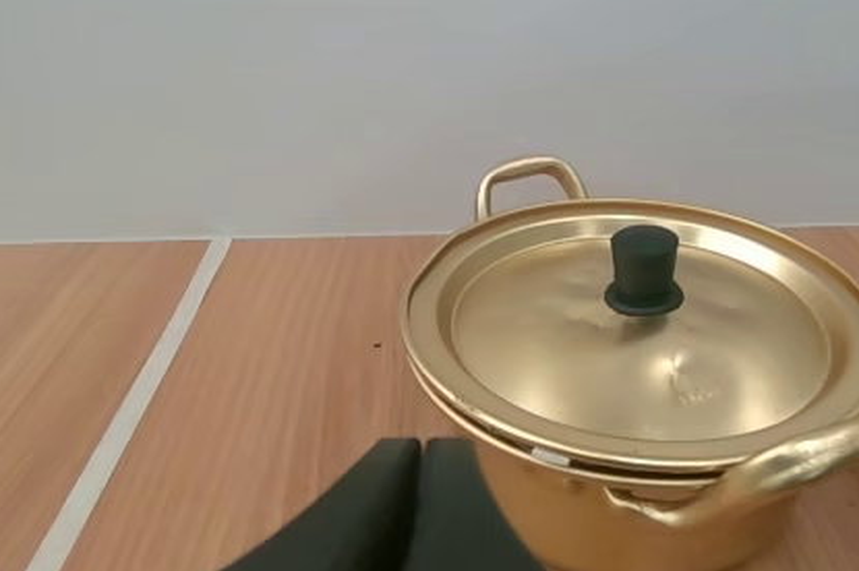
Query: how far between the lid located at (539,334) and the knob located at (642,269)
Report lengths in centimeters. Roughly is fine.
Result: 4
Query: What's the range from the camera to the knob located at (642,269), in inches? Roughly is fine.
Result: 11
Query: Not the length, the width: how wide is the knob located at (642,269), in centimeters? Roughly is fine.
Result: 2
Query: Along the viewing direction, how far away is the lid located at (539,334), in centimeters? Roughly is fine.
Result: 28
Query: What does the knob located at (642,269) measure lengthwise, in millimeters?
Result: 32
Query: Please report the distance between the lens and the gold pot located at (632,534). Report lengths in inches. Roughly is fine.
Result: 10
